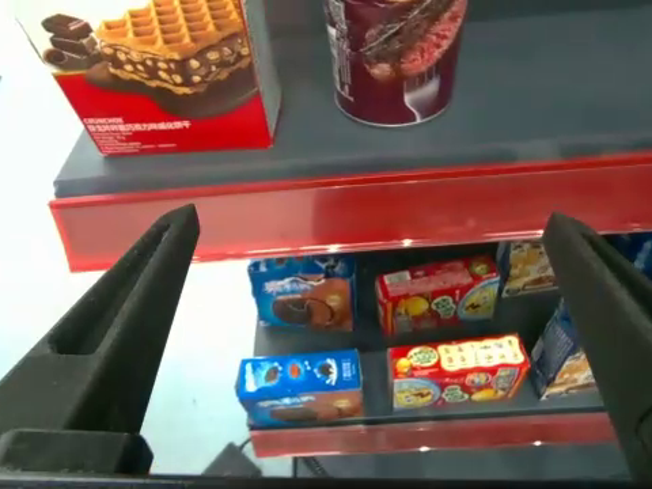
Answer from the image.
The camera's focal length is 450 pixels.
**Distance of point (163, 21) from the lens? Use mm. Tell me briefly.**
Estimated at 174mm.

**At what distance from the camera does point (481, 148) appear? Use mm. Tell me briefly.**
Its depth is about 206mm.

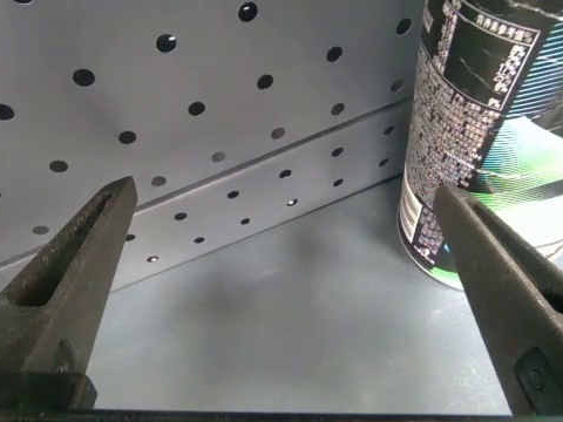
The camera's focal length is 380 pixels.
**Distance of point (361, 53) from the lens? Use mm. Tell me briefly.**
Estimated at 136mm.

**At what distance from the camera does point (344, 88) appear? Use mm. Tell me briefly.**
Its depth is about 146mm.

